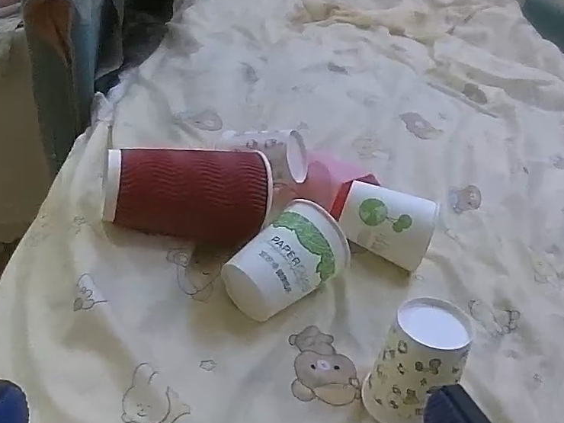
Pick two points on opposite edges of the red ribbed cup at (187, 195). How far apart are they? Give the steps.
Physical size ≈ 7.2 cm
Edges: (187, 238), (189, 149)
Size in pixels = √((189 - 187)² + (238 - 149)²) = 89 px
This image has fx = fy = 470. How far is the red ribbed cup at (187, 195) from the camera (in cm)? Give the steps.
Depth = focal length × physical size / size in pixels = 470 × 7.2 / 89 = 38.0 cm
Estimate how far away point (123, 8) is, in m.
0.683
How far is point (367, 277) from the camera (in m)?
0.402
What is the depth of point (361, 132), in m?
0.607
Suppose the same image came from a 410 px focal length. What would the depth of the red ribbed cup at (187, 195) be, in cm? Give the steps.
Depth = focal length × physical size / size in pixels = 410 × 7.2 / 89 = 33.2 cm
